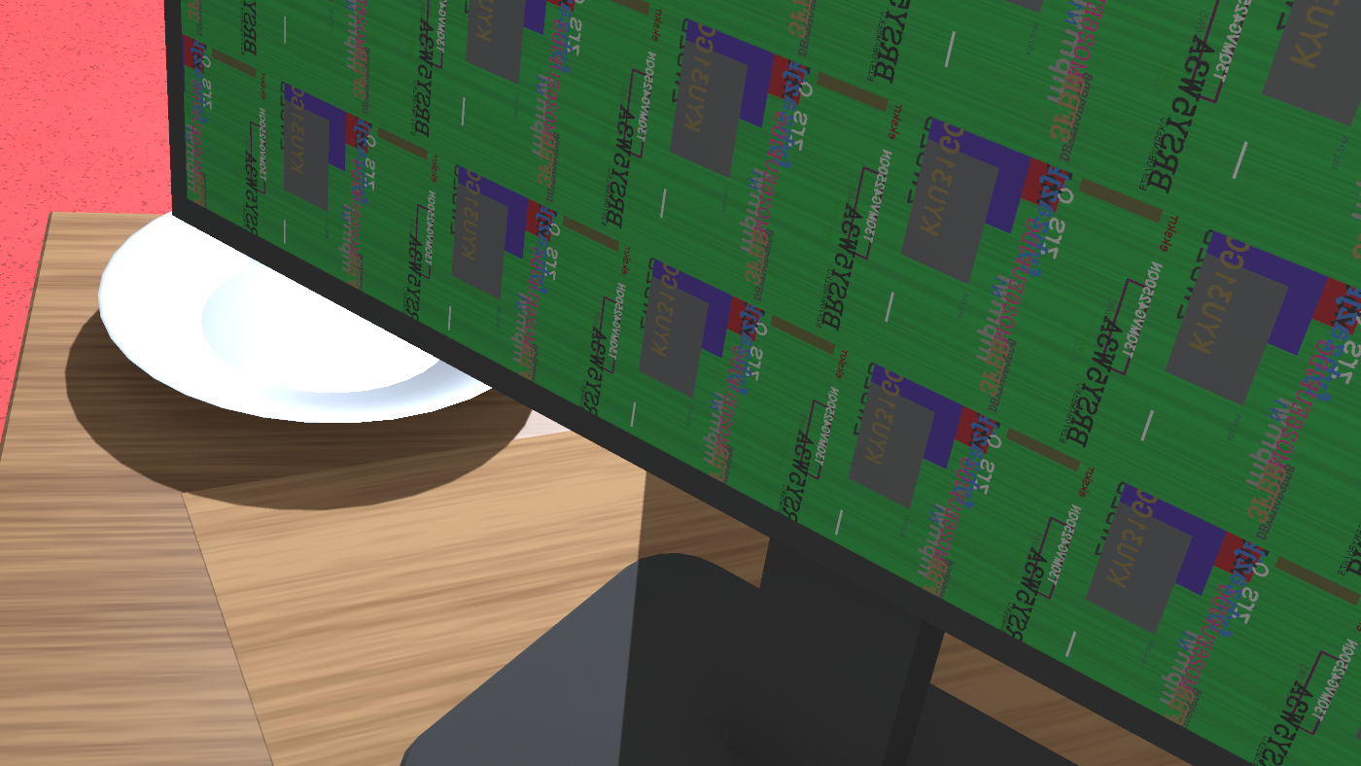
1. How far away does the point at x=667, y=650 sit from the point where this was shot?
638 millimetres.
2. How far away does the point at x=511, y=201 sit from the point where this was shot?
540 millimetres.
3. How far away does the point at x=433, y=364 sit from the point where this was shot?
778 millimetres.
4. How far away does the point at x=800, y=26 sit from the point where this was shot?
453 millimetres.
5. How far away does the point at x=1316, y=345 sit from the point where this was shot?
408 millimetres.
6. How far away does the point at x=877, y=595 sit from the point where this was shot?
521 millimetres.
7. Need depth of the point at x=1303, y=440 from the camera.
420 millimetres.
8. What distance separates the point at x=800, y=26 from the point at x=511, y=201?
125 millimetres.
